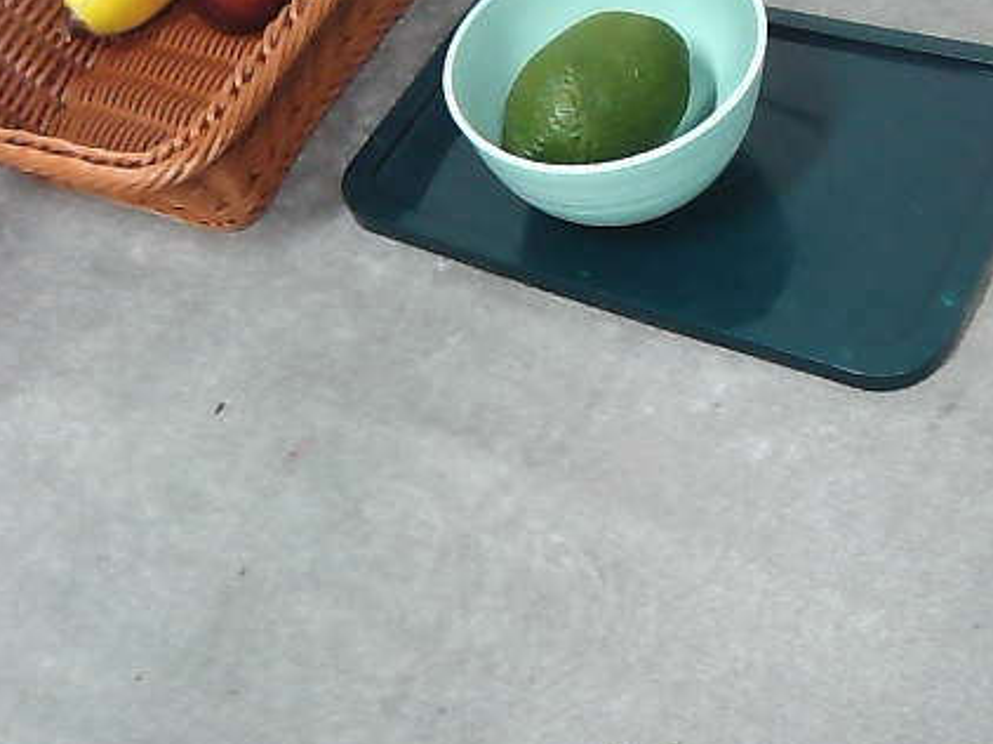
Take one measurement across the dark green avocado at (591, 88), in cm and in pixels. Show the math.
Physical size ≈ 6.6 cm
Opposite edges: (511, 88), (688, 88)
Size in pixels = 688 − 511 = 177 px
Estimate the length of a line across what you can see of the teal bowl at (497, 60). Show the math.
Physical size ≈ 11.3 cm
Opposite edges: (443, 98), (756, 98)
Size in pixels = 756 − 443 = 313 px
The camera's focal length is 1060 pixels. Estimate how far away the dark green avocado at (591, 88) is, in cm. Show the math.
Distance = focal length × physical size ÷ size in pixels = 1060 × 6.6 ÷ 177 = 39.5 cm
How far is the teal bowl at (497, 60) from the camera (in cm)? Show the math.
Distance = focal length × physical size ÷ size in pixels = 1060 × 11.3 ÷ 313 = 38.3 cm
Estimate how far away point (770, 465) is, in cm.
36.8
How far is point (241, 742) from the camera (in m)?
0.35
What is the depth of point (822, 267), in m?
0.40
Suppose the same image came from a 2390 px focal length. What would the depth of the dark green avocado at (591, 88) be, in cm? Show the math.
Distance = focal length × physical size ÷ size in pixels = 2390 × 6.6 ÷ 177 = 89.1 cm
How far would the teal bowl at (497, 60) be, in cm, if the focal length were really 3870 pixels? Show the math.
Distance = focal length × physical size ÷ size in pixels = 3870 × 11.3 ÷ 313 = 139.7 cm
